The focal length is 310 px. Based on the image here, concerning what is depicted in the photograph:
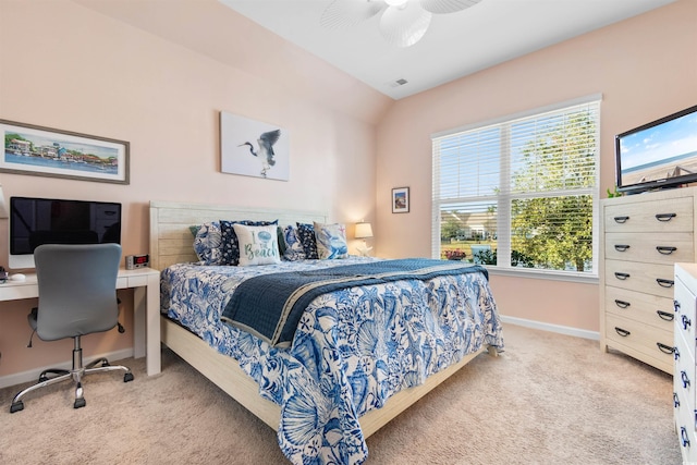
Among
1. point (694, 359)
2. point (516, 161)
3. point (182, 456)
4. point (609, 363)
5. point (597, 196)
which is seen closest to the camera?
point (694, 359)

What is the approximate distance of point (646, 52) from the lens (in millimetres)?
2664

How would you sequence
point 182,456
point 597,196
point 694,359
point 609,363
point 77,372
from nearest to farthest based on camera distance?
point 694,359 → point 182,456 → point 77,372 → point 609,363 → point 597,196

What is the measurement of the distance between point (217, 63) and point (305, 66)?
3.05 feet

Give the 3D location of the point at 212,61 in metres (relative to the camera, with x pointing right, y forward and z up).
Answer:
(-1.33, 3.02, 1.68)

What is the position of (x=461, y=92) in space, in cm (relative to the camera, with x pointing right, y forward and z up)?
(140, 382, 175)

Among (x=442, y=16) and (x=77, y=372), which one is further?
(x=442, y=16)

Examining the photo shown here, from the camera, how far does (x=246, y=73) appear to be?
129 inches

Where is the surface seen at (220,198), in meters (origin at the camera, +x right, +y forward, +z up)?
(-1.30, 3.12, 0.34)

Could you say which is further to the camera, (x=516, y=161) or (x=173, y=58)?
(x=516, y=161)

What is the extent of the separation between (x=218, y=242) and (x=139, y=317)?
90cm

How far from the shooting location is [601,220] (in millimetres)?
2584

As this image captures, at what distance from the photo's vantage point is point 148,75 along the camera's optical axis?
2637 millimetres

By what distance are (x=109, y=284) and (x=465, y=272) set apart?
242 cm

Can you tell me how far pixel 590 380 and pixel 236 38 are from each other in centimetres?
402

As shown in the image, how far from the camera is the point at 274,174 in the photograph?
3.54 metres

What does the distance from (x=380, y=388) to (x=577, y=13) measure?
11.4 feet

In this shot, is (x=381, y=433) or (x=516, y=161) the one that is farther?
(x=516, y=161)

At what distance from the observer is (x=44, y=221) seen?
2074mm

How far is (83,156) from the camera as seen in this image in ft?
7.66

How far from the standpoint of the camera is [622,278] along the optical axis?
239 cm

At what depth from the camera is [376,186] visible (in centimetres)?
479

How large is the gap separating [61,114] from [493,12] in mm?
3540
